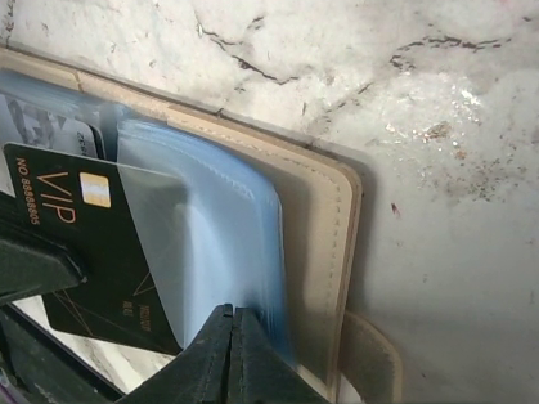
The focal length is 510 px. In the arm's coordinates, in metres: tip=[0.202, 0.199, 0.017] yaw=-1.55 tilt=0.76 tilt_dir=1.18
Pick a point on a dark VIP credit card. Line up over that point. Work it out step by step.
Dark VIP credit card: at (68, 196)
Where the gripper would land: (257, 303)
Error right in the picture ≈ -0.050 m
Error up in the picture ≈ 0.031 m
Picture right, in the arm's axes = (cos(yaw), sin(yaw)) = (cos(-1.55), sin(-1.55)) = (0.021, -1.000)
Picture up, in the arm's axes = (-sin(yaw), cos(yaw)) = (1.000, 0.021)
Move = error right · picture right + error up · picture up = -0.050 · (0.021, -1.000) + 0.031 · (1.000, 0.021) = (0.030, 0.051) m
New position = tip + move = (0.202, 0.199) + (0.030, 0.051) = (0.232, 0.250) m
Distance to move = √(0.030² + 0.051²) = 0.059 m
Lined up before moving (within 0.02 m)? 0.059 ≥ 0.02, so no
